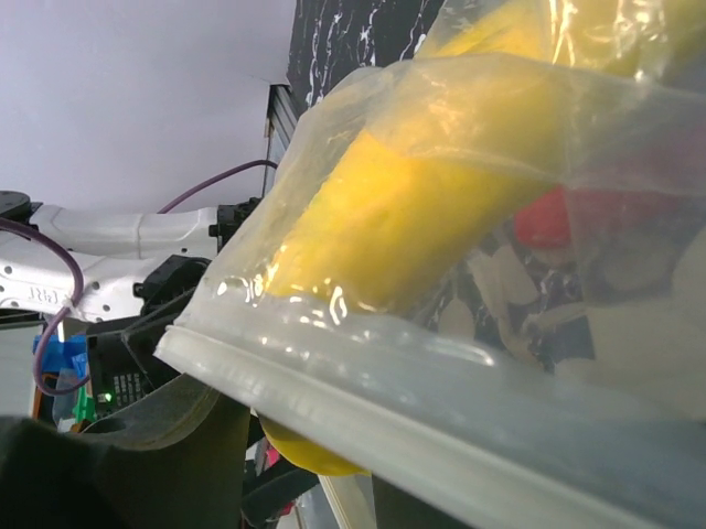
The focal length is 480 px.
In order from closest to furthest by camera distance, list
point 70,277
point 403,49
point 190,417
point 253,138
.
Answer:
point 190,417
point 70,277
point 403,49
point 253,138

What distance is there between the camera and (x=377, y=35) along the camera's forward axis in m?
0.46

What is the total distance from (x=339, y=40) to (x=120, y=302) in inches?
14.80

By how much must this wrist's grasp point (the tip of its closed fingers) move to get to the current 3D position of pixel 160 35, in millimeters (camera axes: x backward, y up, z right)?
(-512, 347, -261)

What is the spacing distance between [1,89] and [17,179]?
14.9 centimetres

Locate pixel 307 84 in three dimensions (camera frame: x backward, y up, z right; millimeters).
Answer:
(-657, 248, -64)

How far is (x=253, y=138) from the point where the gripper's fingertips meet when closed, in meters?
0.74

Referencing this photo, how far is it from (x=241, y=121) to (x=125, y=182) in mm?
228

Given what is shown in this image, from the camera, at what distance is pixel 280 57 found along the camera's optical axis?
0.74 metres

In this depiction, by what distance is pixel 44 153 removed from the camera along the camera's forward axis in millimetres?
715

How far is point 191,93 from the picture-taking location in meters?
0.74

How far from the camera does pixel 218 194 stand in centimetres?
88.5

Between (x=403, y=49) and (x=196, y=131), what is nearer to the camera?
(x=403, y=49)

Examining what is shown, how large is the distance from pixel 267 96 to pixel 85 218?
400 mm

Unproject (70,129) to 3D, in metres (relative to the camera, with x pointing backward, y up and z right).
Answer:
(-0.706, 0.210, -0.438)

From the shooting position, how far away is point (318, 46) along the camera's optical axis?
607mm

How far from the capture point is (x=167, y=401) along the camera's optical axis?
0.08 meters

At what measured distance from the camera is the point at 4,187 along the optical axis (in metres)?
0.73

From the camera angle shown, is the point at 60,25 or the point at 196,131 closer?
the point at 60,25

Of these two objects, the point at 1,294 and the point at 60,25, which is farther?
the point at 60,25

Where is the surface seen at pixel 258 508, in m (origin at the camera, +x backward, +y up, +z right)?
(-0.270, -0.141, -0.055)

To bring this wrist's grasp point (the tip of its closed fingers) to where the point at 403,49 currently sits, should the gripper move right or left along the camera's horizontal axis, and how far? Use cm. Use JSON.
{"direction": "right", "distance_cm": 5.7}

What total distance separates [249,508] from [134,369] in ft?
0.39

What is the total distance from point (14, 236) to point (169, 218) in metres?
0.15

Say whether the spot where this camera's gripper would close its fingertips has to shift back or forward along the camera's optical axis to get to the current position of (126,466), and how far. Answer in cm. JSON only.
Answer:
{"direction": "back", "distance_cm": 10.3}

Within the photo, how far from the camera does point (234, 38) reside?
2.290 ft

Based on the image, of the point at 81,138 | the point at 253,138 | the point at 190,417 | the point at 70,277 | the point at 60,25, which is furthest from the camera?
the point at 253,138
